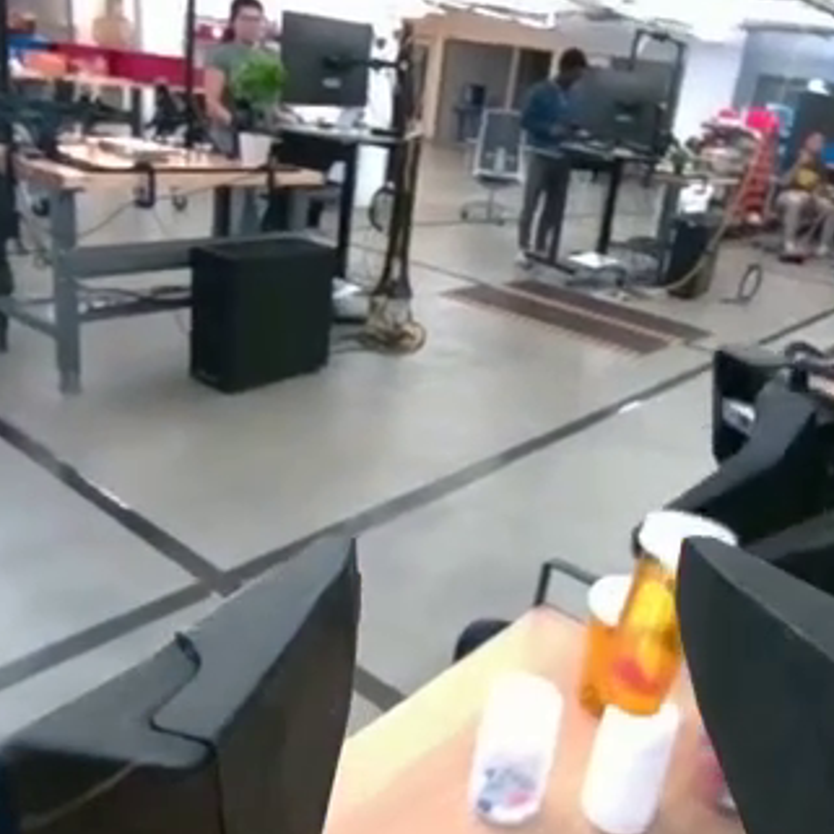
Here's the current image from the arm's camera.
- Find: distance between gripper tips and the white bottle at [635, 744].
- Close to 28.8cm.
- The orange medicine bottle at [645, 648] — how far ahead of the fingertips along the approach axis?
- About 10.5cm along the axis.
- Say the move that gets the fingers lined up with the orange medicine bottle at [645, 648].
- Move the gripper 4.2cm right and 8.3cm down.
